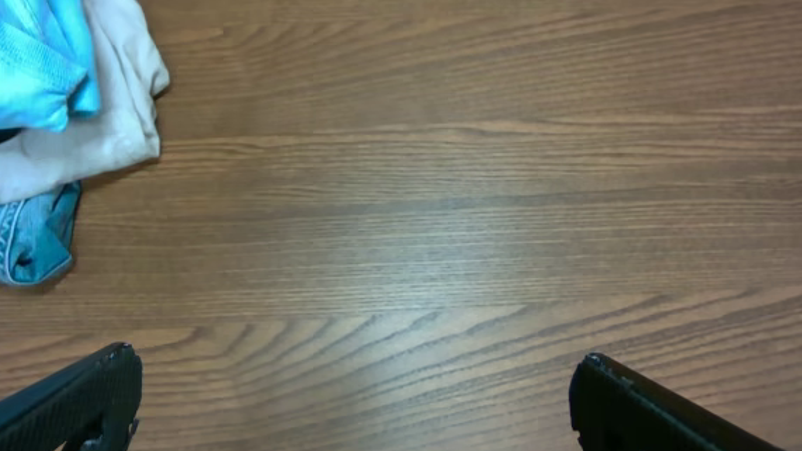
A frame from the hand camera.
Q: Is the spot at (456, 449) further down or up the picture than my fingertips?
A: down
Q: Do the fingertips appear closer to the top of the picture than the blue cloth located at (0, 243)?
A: no
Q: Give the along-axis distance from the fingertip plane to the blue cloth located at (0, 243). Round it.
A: 21 centimetres
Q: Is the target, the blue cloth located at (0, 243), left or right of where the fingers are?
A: left
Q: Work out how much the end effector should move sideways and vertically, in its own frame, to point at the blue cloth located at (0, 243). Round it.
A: left by 25 centimetres and down by 9 centimetres
